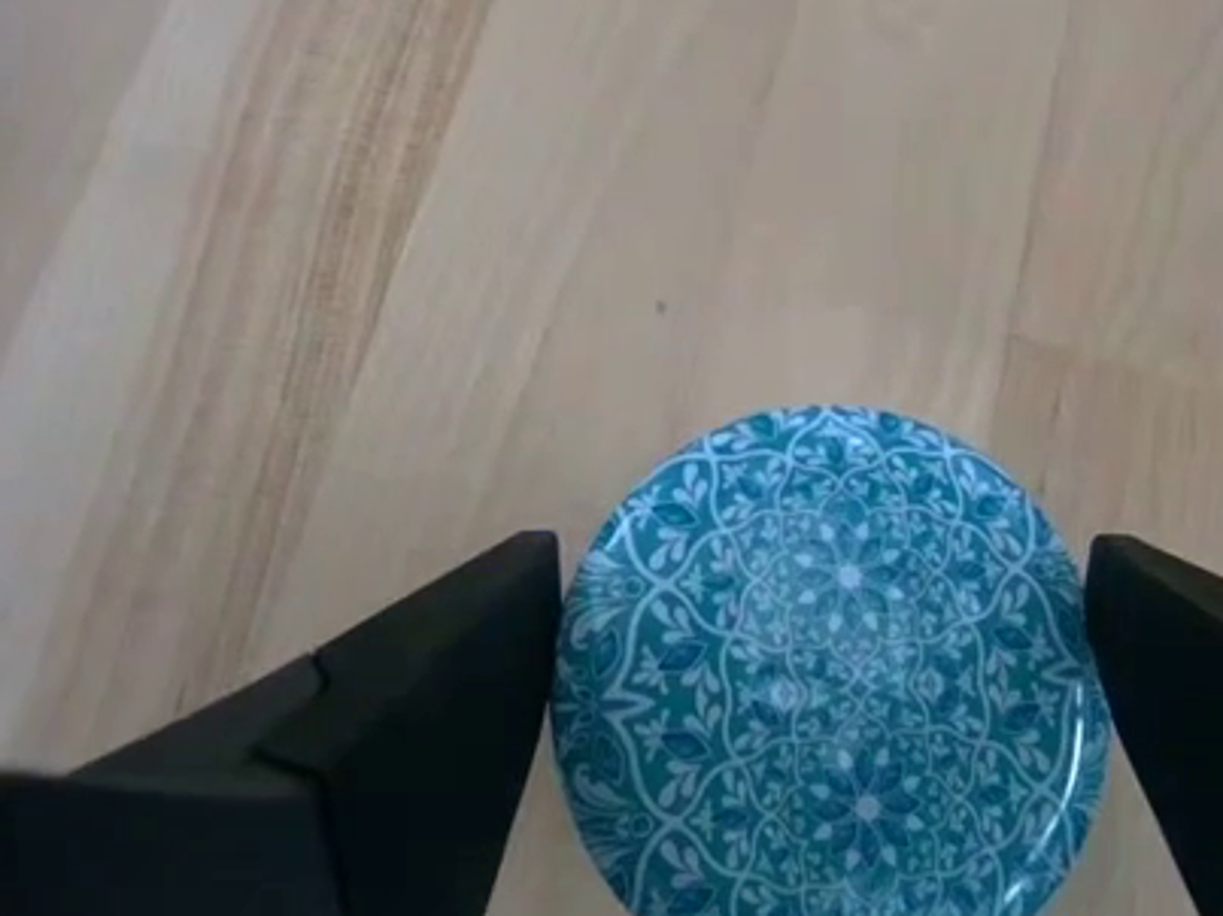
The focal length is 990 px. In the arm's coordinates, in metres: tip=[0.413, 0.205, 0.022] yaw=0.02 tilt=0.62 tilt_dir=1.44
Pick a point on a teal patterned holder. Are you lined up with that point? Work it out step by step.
Teal patterned holder: at (833, 671)
Where the gripper would land if it went straight down: (838, 578)
Gap right in the picture ~ -0.002 m
Gap up in the picture ~ -0.010 m
Picture right, in the arm's axes = (cos(yaw), sin(yaw)) = (cos(0.02), sin(0.02)) = (1.000, 0.020)
Picture up, in the arm's axes = (-sin(yaw), cos(yaw)) = (-0.020, 1.000)
Move = gap right * picture right + gap up * picture up = -0.002 * (1.000, 0.020) + (-0.010) * (-0.020, 1.000) = (-0.002, -0.010) m
Target = tip + move = (0.413, 0.205) + (-0.002, -0.010) = (0.411, 0.195) m
Length of the move = sqrt((-0.002)**2 + (-0.010)**2) = 0.010 m
Lined up (within 0.02 m)? 0.010 < 0.02, so yes
